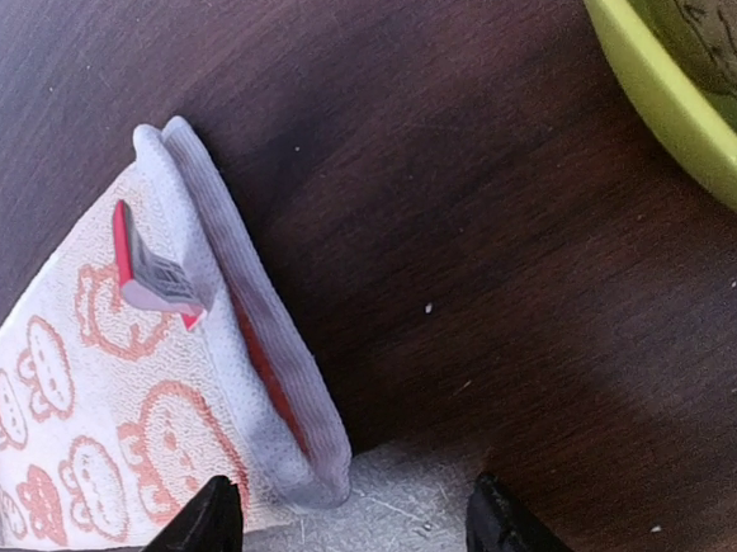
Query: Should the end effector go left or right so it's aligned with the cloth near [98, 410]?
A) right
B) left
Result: B) left
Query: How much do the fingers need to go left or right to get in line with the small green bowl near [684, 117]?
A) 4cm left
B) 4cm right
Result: B) 4cm right
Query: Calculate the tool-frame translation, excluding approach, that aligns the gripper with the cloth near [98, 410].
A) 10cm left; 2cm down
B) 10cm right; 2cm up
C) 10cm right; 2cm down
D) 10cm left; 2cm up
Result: A) 10cm left; 2cm down
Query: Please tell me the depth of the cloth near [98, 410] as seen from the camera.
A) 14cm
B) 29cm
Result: A) 14cm
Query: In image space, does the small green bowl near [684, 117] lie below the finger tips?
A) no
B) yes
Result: A) no
